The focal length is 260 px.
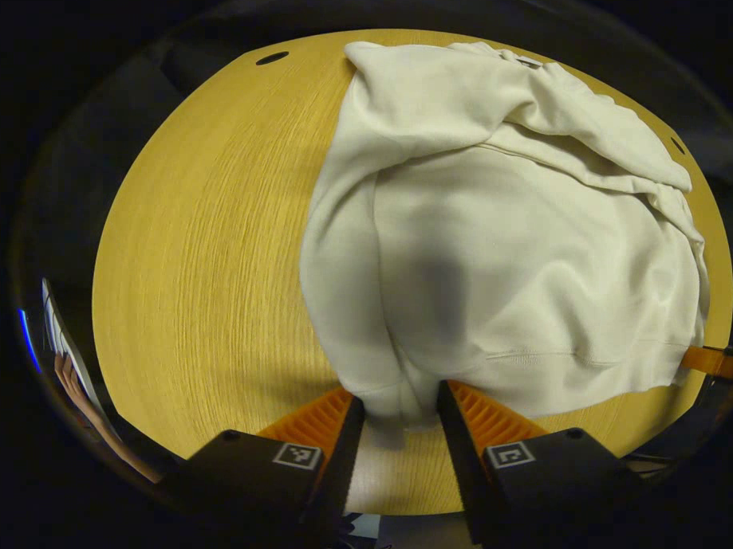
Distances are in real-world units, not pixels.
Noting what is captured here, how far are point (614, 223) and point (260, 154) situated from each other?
0.358 m

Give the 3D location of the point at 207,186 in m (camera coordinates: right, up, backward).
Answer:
(-0.168, 0.102, -0.213)

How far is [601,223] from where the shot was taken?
157 millimetres

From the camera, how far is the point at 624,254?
15.1 centimetres

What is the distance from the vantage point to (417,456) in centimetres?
17.3

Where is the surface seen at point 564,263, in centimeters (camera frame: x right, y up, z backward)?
(15.5, 1.2, -15.8)

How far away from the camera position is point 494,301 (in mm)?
158

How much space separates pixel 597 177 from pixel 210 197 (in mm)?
383

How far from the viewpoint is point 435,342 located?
0.159 m

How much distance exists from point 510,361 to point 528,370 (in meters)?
0.019

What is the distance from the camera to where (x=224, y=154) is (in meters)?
0.217

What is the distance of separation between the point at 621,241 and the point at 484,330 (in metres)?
0.186

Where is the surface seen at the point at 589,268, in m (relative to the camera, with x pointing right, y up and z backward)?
(0.186, 0.007, -0.154)

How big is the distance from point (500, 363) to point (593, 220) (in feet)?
0.561

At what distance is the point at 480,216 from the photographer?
16.3cm

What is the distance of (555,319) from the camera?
0.156m

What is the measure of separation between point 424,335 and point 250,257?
153 mm

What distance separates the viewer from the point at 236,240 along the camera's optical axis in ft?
0.658
